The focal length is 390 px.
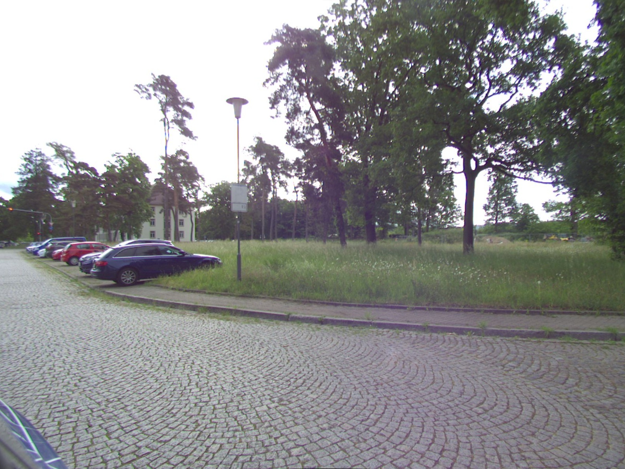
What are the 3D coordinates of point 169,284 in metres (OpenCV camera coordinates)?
(-4.54, 1.55, 12.63)

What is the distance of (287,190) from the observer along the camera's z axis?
78.4 m

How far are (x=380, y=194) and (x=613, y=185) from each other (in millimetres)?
23366

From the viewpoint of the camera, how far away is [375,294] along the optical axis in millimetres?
9044

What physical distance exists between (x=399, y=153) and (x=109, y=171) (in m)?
70.4

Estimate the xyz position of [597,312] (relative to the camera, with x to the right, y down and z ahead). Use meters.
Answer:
(5.51, 1.47, 7.30)

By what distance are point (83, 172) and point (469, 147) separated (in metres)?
62.2

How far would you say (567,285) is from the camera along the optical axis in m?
9.71

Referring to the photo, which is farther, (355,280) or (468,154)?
(468,154)

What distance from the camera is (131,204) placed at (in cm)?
6782

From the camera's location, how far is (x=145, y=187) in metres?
78.7

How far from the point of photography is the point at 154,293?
38.2 feet

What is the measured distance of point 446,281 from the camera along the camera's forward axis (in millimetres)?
9199

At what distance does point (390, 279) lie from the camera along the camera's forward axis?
9216 millimetres

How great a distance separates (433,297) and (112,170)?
265ft

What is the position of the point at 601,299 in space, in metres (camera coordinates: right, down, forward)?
(6.06, 1.32, 7.90)

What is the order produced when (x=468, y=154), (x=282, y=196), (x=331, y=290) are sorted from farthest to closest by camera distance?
(x=282, y=196), (x=468, y=154), (x=331, y=290)

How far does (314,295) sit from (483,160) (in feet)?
57.9

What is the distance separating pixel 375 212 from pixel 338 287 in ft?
102

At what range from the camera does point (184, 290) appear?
38.2 ft

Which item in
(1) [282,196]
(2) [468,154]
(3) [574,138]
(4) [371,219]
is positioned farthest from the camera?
(1) [282,196]

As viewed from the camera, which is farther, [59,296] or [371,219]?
[371,219]
